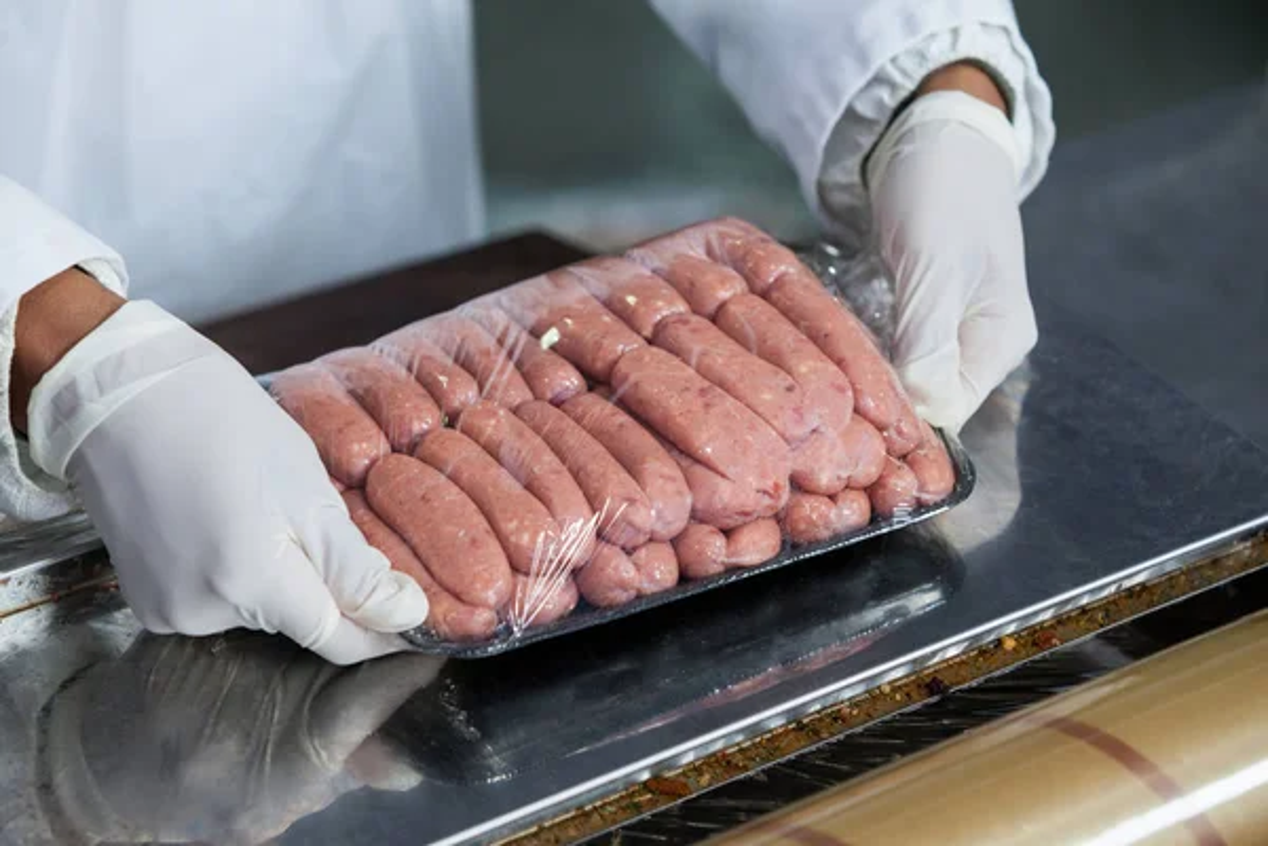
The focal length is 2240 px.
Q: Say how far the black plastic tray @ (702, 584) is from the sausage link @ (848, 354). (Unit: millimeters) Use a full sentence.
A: From the black plastic tray @ (702, 584) to the sausage link @ (848, 354) it is 131mm.
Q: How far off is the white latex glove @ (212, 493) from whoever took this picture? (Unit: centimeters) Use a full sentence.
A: The white latex glove @ (212, 493) lies at roughly 87cm from the camera.
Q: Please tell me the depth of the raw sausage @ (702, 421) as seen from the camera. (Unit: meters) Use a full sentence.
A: In this image, the depth of the raw sausage @ (702, 421) is roughly 0.92m.
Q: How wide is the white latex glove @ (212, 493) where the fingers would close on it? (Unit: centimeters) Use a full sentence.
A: The real-world width of the white latex glove @ (212, 493) is close to 9cm.
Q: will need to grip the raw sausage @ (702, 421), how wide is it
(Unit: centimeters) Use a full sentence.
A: The real-world width of the raw sausage @ (702, 421) is close to 3cm.
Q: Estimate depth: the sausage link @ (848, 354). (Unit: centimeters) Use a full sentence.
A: Looking through the camera, the sausage link @ (848, 354) is about 97cm away.
